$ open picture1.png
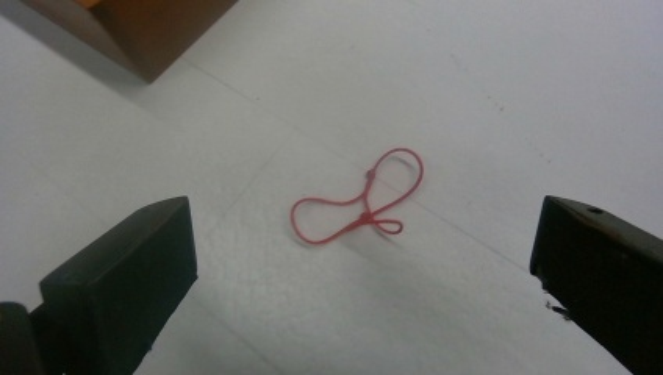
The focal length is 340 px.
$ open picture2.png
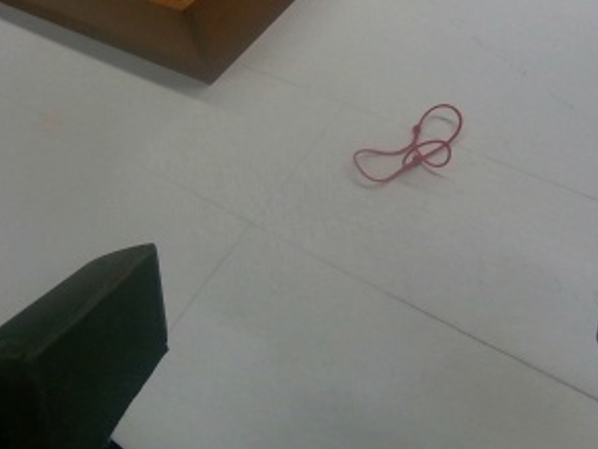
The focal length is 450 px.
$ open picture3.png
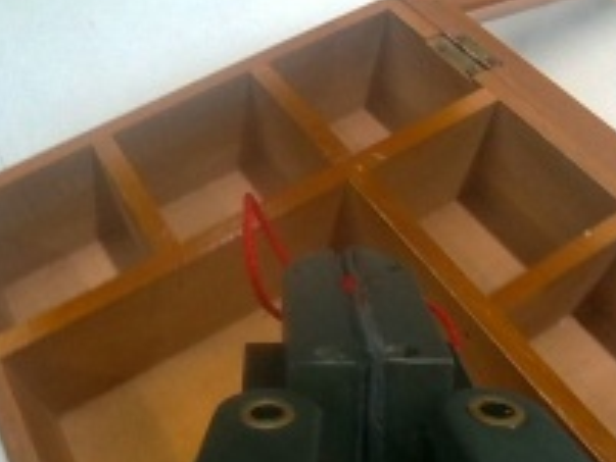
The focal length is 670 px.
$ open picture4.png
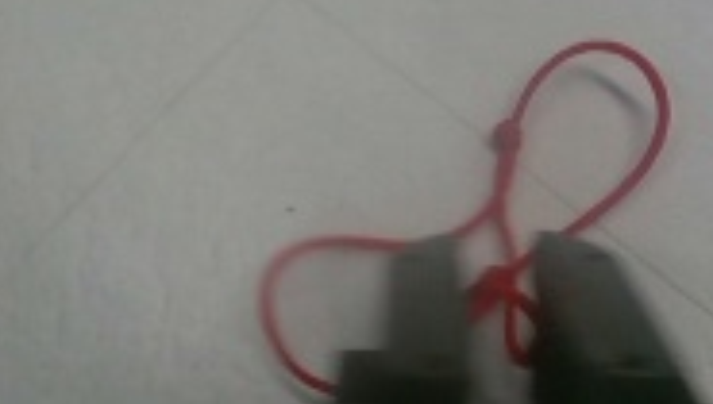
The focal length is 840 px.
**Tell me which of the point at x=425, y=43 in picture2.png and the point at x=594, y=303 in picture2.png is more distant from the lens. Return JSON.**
{"value": "point at x=425, y=43 in picture2.png"}

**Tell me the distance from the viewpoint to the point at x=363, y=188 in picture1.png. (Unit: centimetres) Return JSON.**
{"value_cm": 16.5}

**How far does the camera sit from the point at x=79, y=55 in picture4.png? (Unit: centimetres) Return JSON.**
{"value_cm": 13.5}

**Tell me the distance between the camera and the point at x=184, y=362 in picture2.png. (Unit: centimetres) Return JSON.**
{"value_cm": 19.5}

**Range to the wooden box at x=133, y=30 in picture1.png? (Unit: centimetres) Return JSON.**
{"value_cm": 15.8}

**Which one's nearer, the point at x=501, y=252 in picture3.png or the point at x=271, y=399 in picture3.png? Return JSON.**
{"value": "point at x=271, y=399 in picture3.png"}

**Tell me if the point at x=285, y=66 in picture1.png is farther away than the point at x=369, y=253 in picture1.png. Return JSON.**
{"value": true}

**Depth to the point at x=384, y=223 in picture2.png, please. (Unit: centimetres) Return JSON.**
{"value_cm": 21.5}

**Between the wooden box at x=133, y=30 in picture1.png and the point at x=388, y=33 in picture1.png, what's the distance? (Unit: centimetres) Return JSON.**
{"value_cm": 13.3}

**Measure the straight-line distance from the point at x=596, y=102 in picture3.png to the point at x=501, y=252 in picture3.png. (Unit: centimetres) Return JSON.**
{"value_cm": 10.0}

